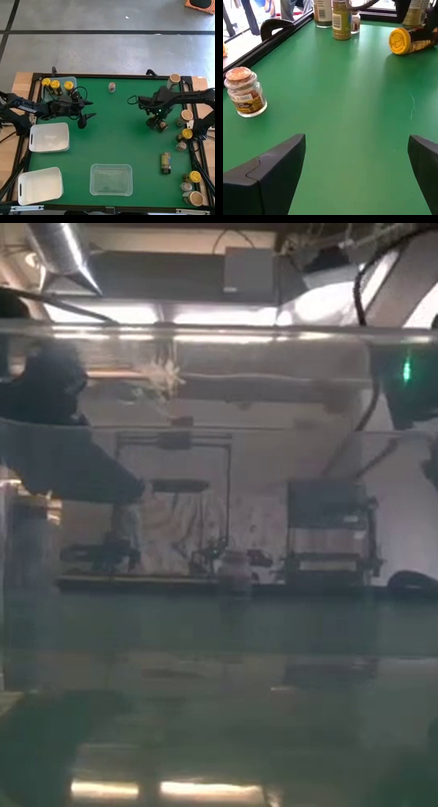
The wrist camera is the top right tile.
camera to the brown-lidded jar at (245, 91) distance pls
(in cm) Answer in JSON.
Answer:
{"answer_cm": 25}
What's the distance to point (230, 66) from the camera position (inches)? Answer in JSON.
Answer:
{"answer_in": 14}
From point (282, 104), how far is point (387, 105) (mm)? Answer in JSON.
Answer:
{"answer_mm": 151}
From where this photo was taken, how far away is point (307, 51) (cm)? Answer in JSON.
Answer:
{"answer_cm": 42}
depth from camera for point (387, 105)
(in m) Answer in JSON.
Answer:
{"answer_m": 0.28}
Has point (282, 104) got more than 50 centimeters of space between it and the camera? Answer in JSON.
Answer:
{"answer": false}
